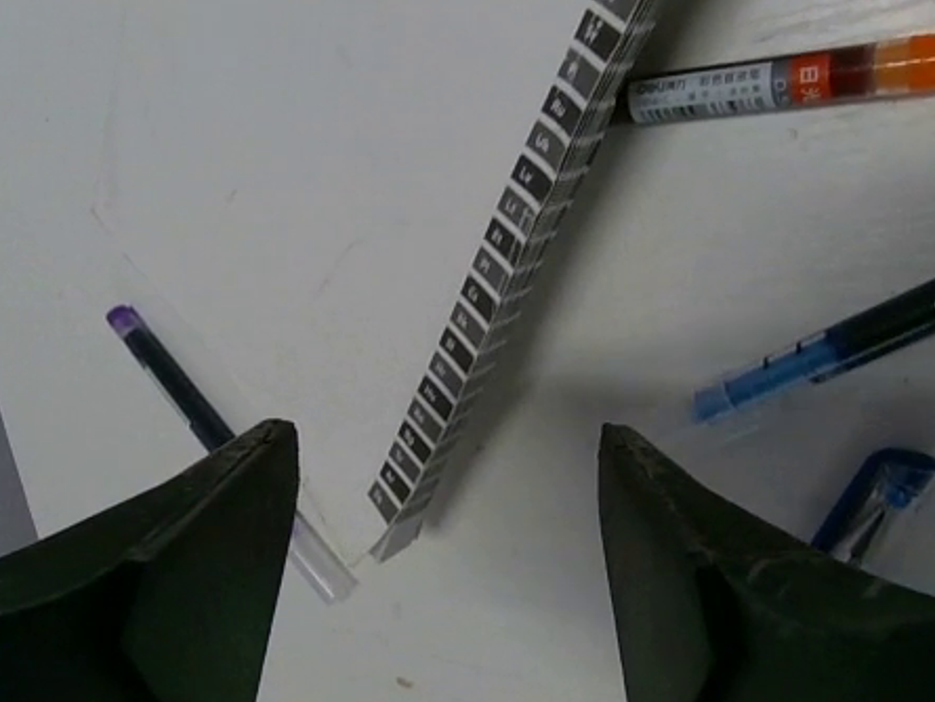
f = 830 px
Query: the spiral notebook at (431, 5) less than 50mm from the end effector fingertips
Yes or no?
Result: no
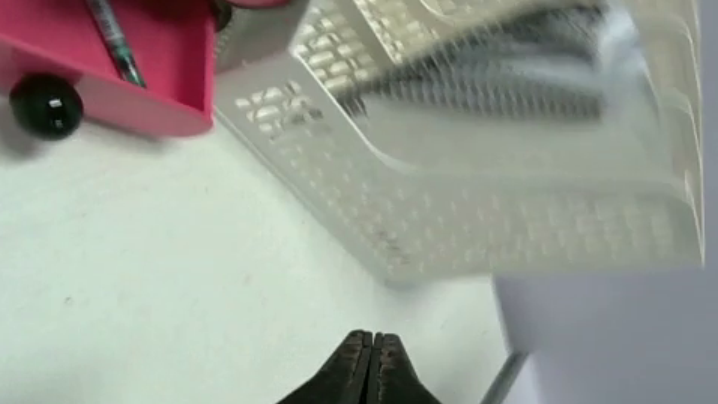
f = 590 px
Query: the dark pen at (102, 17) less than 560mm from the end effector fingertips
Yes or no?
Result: yes
